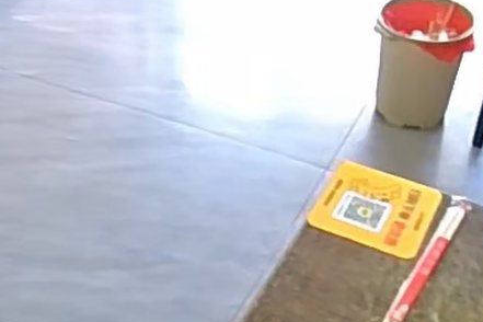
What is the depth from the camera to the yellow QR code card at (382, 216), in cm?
71.1
